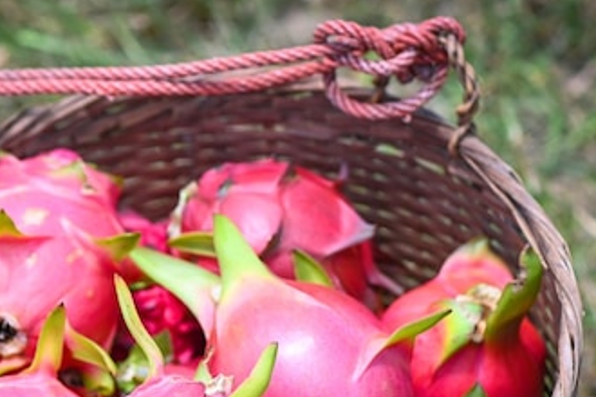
Question: Report the depth value at the pile of dragon fruit at 232,356. Round it.
Answer: 40 in

Question: Give me the range from the camera to the rope knot at 389,62. Round it.
Answer: 42 in

Question: Pixel 42,206 and the pile of dragon fruit at 232,356: distance? Round it.
Answer: 6 in

Question: Estimate the true distance between the pink rope at 91,82 and the ripe dragon fruit at 307,374. Round it.
Answer: 9 in

Question: The ripe dragon fruit at 307,374 is how far from the camera? Round it.
Answer: 39 in

Question: What depth would a depth sensor at the camera report for the pink rope? Round it.
Answer: 43 in

Question: Report the depth difference of pixel 331,166 with respect to pixel 329,305. Round it.
Answer: 7 in

Question: How far is pixel 58,226 from where the picture was taken? Round it.
Answer: 42 in

